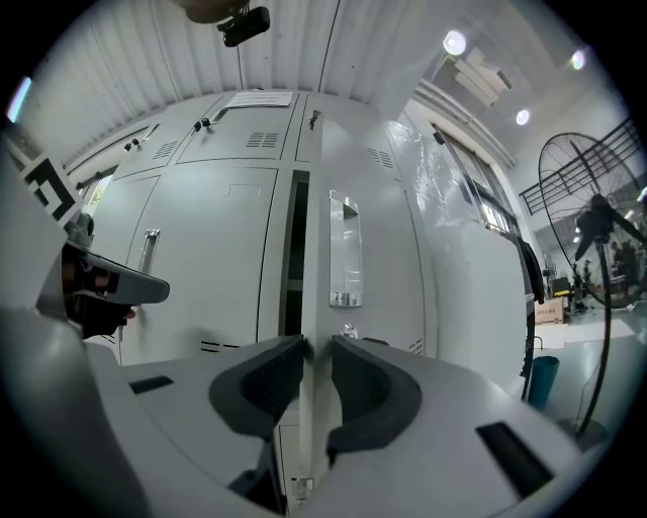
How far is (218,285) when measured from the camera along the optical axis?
0.649 ft

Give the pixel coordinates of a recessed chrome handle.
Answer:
[344, 250]

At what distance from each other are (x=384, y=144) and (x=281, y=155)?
301mm

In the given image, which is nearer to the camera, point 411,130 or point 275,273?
point 275,273

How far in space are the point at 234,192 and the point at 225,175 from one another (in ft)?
0.172

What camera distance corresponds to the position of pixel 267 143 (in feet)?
0.931

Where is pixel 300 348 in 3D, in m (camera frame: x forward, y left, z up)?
(0.101, 0.014, -0.063)

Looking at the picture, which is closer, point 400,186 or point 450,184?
point 400,186

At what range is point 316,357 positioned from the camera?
0.345 feet

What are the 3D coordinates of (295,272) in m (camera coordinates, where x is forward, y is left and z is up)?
(0.229, 0.038, -0.017)

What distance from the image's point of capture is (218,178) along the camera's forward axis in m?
0.241

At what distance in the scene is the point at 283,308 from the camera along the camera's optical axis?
0.211 m

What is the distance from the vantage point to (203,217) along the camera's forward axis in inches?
8.58

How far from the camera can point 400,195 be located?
0.984 ft

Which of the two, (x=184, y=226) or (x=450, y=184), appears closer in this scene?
(x=184, y=226)

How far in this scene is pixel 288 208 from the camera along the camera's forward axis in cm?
25.1

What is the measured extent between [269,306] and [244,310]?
3.7cm

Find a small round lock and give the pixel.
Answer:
[349,331]

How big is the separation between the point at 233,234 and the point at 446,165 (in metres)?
0.935
